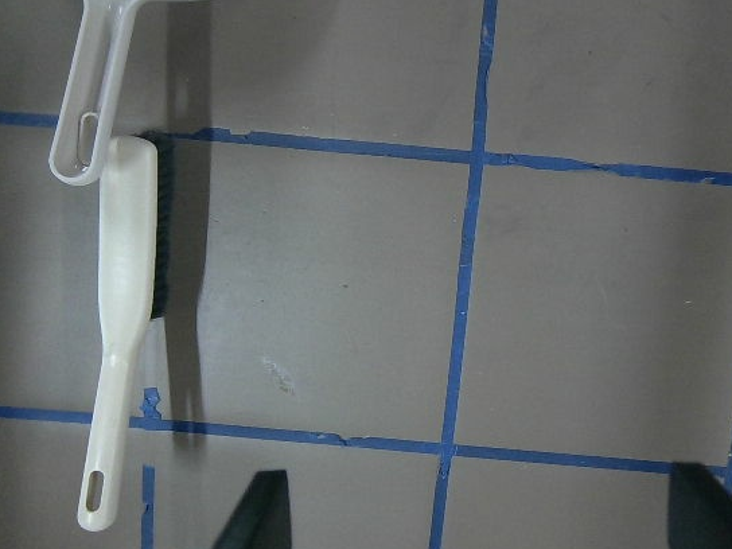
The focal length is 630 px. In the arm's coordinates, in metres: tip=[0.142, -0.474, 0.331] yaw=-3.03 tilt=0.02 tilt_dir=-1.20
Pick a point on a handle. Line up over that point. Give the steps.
Handle: at (77, 160)
Where the gripper would land: (447, 290)
Offset right in the image ≈ -0.237 m
Offset up in the image ≈ 0.101 m
Image right, in the arm's axes = (cos(yaw), sin(yaw)) = (cos(-3.03), sin(-3.03)) = (-0.994, -0.111)
Image up, in the arm's axes = (-sin(yaw), cos(yaw)) = (0.111, -0.994)
Move = offset right × image right + offset up × image up = -0.237 × (-0.994, -0.111) + 0.101 × (0.111, -0.994) = (0.247, -0.074) m
Goal = tip + move = (0.142, -0.474) + (0.247, -0.074) = (0.389, -0.548) m
Distance to move = √(0.247² + (-0.074)²) = 0.258 m
Lined up before the move (within 0.02 m)? 0.258 ≥ 0.02, so no
